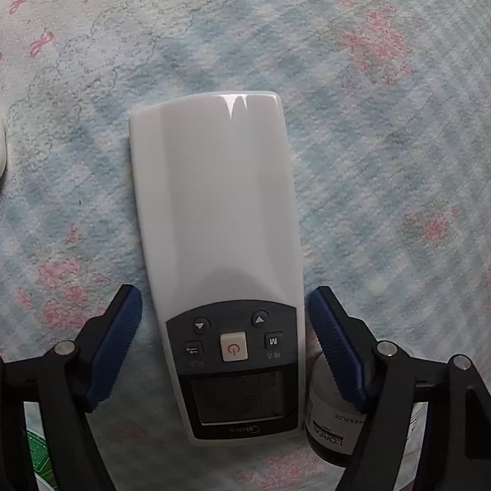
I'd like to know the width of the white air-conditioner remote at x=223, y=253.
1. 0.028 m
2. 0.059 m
2. 0.059 m
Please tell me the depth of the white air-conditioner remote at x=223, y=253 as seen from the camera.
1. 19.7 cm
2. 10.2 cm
2. 10.2 cm
